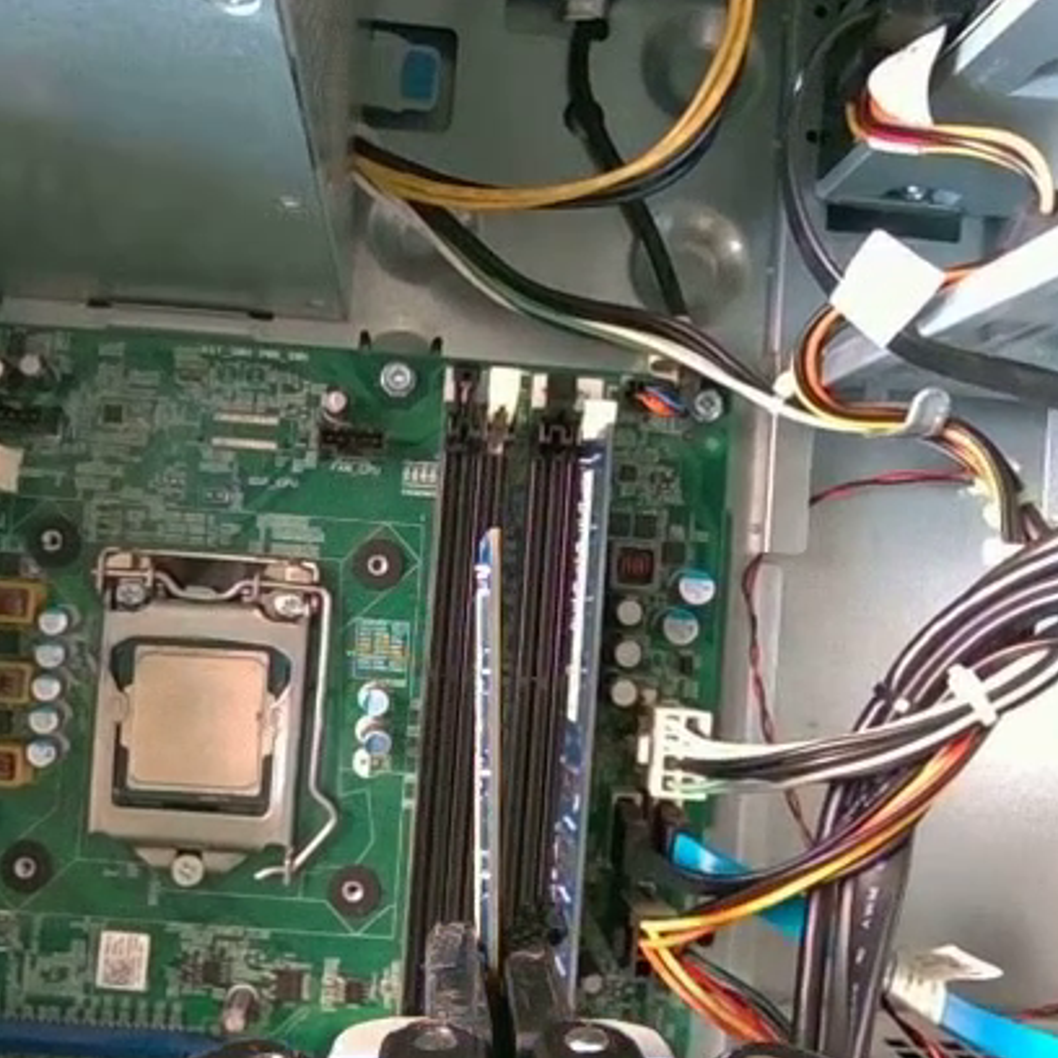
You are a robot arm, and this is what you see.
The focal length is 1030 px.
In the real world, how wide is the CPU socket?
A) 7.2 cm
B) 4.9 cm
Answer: B
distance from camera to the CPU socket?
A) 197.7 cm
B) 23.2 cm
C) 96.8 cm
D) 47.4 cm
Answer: B
